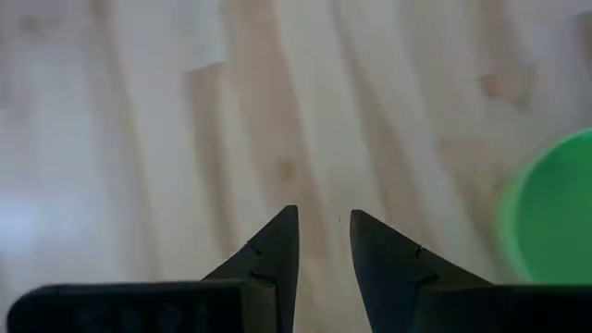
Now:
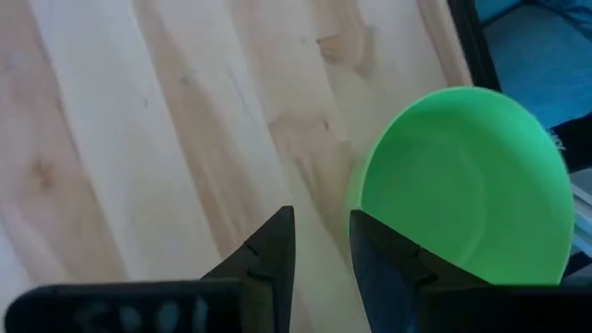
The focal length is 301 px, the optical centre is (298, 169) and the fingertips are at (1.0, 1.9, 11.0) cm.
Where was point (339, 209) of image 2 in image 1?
[488, 218]
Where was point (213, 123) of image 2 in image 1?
[392, 143]
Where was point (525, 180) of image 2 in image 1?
out of view
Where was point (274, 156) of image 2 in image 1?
[437, 171]
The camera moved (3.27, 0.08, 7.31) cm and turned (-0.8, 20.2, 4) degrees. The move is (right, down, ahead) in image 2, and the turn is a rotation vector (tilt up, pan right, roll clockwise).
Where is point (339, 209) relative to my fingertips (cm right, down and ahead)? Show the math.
Same point in image 1: (488, 218)
Lens distortion: small, but there's too little parallax to triangulate reliably
Estimated depth ≈ 17.6 cm
Right of the camera = (x - centre x) · depth / focal length = (339 - 298) · 17.6 / 301 = 2.4 cm
Down from the camera = (y - centre y) · depth / focal length = (209 - 169) · 17.6 / 301 = 2.3 cm
Offset = (right, down, depth) - fingertips = (2.4, 2.3, 17.6) - (1.0, 1.9, 11.0) = (1.4, 0.4, 6.6) cm
Between the fingers? no
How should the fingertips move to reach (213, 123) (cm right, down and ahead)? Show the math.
Same point in image 1: (392, 143)
Lens distortion: small
With the camera's turn undone = (392, 143) rotated by (0.8, -20.2, -4) degrees = (281, 137)
Parallax in x = 281 - 213 = 68 px
Pixels from centre = 281 - 298 = -17 px
Depth = (focal length · move right - pixels from centre · move ahead) / parallax = (301 · 3.27 - (-17) · 7.31) / 68 = (984.27 - (-124.27)) / 68 = 1108.54 / 68 = 16.3 cm
Right of the camera = (x - centre x) · depth / focal length = (213 - 298) · 16.3 / 301 = -4.6 cm
Down from the camera = (y - centre y) · depth / focal length = (123 - 169) · 16.3 / 301 = -2.5 cm
Offset = (right, down, depth) - fingertips = (-4.6, -2.5, 16.3) - (1.0, 1.9, 11.0) = (-5.6, -4.4, 5.3) cm
Between the fingers? no
